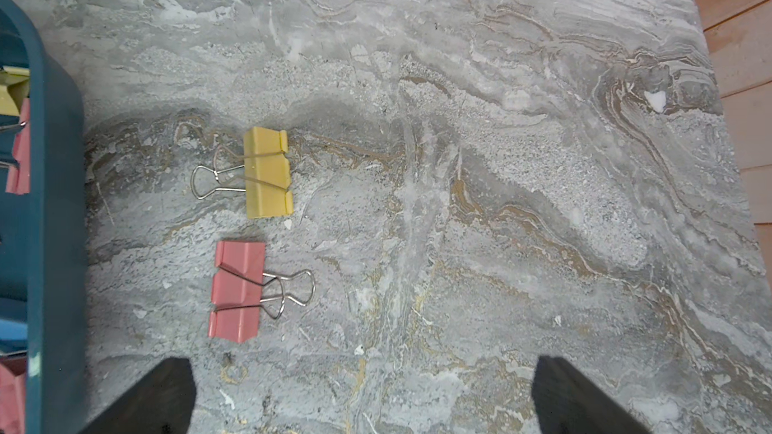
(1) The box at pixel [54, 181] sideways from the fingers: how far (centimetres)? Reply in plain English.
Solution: In the left-right direction, the box at pixel [54, 181] is displaced from the claw by 15.0 centimetres to the left.
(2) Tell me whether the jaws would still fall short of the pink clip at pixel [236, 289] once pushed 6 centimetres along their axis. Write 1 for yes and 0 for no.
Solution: 1
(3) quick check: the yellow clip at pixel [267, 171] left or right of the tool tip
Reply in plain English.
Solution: The side of the gripper that the yellow clip at pixel [267, 171] is on is the left.
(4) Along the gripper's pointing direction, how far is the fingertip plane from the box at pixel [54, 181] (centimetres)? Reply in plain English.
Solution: The approach-axis offset between the TCP and the box at pixel [54, 181] is 9.3 centimetres.
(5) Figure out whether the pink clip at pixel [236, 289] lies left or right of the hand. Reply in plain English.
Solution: To bring the tool in line with the pink clip at pixel [236, 289], nudge it left.
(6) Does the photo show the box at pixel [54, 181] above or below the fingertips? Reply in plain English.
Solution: In the photo, the box at pixel [54, 181] is above the fingertips.
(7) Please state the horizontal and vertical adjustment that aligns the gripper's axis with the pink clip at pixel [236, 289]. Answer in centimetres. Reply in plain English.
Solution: To line the gripper up with the pink clip at pixel [236, 289] in its own frame, it should move 7.6 centimetres to the left and 6.8 centimetres down.
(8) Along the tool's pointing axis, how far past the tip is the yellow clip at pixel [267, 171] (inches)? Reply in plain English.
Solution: In the gripper's forward direction, the gap from the tips to the yellow clip at pixel [267, 171] measures 5.5 inches.
